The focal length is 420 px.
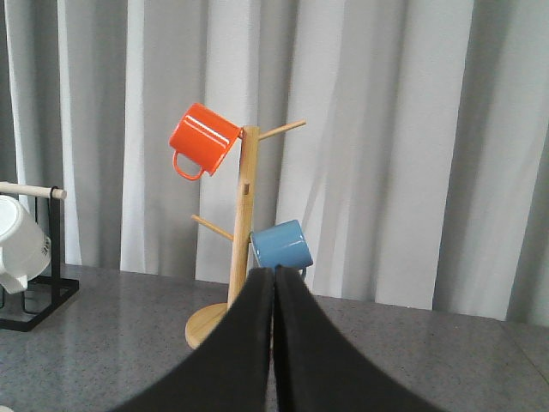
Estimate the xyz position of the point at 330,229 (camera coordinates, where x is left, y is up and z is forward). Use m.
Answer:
(-0.099, -0.056, 0.703)

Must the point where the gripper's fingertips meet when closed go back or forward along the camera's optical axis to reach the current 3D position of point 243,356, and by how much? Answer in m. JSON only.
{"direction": "back", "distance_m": 0.045}

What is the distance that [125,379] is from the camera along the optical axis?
490 mm

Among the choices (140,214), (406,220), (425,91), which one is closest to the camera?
(425,91)

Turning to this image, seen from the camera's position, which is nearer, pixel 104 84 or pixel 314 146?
pixel 314 146

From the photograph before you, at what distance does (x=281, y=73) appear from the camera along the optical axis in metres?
0.68

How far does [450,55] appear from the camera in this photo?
0.60m

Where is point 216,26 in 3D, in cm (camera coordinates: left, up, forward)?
(8.5, 26.3, 65.9)

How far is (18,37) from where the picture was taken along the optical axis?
27.69 inches

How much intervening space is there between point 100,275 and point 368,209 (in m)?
0.47

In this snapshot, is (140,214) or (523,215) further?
(140,214)

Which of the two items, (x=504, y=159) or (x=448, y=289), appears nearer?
(x=504, y=159)

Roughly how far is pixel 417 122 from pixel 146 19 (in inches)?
17.47

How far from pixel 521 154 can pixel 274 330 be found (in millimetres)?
650

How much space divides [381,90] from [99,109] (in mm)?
471

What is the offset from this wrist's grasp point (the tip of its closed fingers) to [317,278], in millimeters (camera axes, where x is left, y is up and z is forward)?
(-77, -110, 611)

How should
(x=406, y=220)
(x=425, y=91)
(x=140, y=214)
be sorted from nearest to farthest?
(x=425, y=91) → (x=406, y=220) → (x=140, y=214)

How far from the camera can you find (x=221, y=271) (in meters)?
0.74

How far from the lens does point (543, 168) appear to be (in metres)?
0.65

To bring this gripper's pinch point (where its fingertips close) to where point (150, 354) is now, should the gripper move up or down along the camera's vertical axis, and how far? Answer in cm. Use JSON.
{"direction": "down", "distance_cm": 16.9}

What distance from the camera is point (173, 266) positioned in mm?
769

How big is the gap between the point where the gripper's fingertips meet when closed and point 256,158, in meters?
0.42

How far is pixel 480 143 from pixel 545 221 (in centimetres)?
17.2

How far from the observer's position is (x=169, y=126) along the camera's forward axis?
2.308 feet

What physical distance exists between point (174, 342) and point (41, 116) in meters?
0.47

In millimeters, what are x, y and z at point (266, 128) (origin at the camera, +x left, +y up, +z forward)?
(9, 112, 698)

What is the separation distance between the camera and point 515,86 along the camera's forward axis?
609 millimetres
